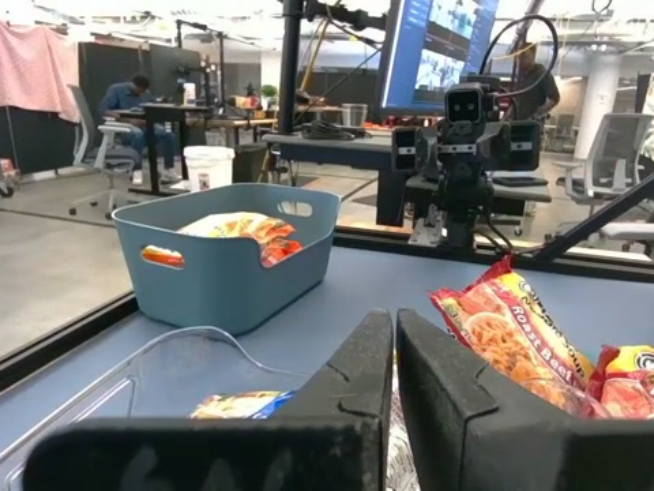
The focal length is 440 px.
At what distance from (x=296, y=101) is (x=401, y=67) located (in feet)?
1.244

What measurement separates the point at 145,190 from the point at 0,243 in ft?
4.899

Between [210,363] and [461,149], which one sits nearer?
[210,363]

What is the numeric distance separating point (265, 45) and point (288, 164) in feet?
13.702

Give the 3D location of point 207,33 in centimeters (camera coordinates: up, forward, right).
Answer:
(232.1, 491.9, -130.2)

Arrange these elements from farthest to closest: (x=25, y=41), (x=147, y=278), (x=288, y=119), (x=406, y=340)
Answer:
1. (x=25, y=41)
2. (x=288, y=119)
3. (x=147, y=278)
4. (x=406, y=340)

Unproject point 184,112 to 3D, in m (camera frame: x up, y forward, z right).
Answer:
(1.244, 4.225, -1.330)

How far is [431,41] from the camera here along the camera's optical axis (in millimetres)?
1110

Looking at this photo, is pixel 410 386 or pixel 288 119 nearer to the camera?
pixel 410 386

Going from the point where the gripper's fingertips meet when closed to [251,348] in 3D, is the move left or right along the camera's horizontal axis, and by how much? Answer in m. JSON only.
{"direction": "left", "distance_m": 0.094}

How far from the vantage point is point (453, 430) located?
0.062 m

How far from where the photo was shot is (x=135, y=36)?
506.6cm

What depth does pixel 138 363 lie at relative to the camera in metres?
0.432

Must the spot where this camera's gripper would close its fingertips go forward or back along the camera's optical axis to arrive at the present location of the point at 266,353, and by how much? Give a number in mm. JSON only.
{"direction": "forward", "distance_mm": 342}

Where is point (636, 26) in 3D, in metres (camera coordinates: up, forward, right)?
(1.920, 3.689, 2.717)

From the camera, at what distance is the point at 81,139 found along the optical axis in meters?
3.996

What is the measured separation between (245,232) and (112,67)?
16.092 feet

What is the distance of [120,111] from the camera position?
4.147m

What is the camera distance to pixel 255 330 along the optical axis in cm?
49.2

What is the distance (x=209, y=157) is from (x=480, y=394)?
159.18 inches

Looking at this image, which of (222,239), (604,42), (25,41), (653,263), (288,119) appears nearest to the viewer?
(222,239)

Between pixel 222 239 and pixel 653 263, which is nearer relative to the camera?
pixel 222 239

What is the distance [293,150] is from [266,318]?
0.846m

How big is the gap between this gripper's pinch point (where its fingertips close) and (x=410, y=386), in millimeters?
23

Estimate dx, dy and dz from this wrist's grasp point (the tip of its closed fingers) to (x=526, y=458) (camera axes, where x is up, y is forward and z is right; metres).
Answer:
(-0.001, -0.067, 0.002)

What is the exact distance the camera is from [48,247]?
3.247 metres

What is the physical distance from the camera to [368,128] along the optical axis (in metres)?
1.548
